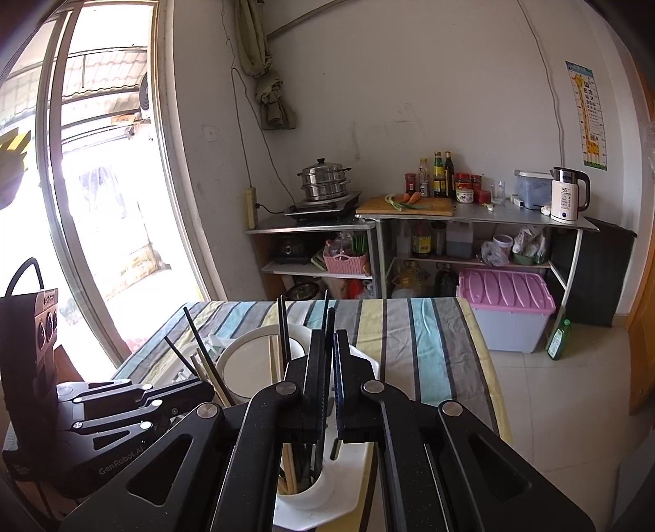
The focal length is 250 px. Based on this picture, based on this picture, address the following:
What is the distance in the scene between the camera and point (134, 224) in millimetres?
2410

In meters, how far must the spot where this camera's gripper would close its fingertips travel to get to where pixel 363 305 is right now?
0.402

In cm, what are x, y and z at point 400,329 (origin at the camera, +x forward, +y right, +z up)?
(43.7, 13.6, -10.0)

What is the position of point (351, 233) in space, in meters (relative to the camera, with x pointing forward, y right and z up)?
(1.240, 0.130, 0.205)

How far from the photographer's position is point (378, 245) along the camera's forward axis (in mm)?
1153

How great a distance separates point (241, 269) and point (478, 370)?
1.302 m

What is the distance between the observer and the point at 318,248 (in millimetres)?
1460

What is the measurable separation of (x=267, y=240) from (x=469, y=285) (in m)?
1.192

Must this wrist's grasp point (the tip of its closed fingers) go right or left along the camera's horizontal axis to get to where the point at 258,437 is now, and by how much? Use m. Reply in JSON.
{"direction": "left", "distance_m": 0.020}

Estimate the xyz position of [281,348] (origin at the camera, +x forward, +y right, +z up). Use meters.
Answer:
(0.234, -0.043, -0.071)

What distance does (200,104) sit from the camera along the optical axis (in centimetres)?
95.4

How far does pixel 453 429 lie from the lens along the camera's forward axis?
2.23 inches

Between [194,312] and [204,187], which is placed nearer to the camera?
[194,312]

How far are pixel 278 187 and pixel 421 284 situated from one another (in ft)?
3.607

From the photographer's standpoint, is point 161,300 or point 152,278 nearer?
point 161,300

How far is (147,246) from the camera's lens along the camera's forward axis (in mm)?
3102

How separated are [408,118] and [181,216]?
1.340 metres

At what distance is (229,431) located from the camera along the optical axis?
0.066m

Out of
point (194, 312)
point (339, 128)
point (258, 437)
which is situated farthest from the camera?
point (339, 128)

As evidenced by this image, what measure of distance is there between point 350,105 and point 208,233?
43.66 inches

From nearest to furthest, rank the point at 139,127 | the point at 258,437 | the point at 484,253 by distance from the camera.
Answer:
the point at 258,437, the point at 484,253, the point at 139,127

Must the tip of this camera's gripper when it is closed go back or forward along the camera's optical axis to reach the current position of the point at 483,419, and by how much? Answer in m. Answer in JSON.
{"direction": "forward", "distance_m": 0.109}

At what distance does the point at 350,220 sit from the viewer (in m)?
1.164

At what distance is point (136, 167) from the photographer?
212.7 cm

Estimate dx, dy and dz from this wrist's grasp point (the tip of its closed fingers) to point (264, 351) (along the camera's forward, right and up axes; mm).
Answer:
(221, -91, -76)

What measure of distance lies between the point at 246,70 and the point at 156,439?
68.74 inches

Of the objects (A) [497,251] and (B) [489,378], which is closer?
(B) [489,378]
